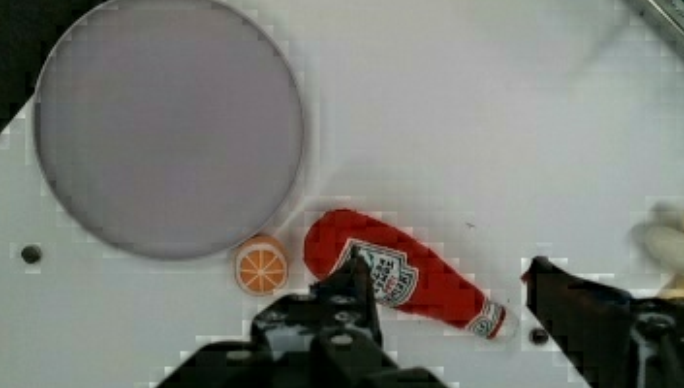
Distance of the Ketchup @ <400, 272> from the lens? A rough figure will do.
53 centimetres.
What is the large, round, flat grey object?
It appears to be a plate.
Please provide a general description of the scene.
A white surface is viewed from above, with a round grey plate, a red ketchup bottle and a small orange-slice item resting on it. The black fingers of a gripper extend into view from the bottom, near the bottle. Parts of other objects are visible at the right edge.
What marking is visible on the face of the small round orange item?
It bears a pattern of segments divided by pale lines, resembling a slice of citrus fruit.
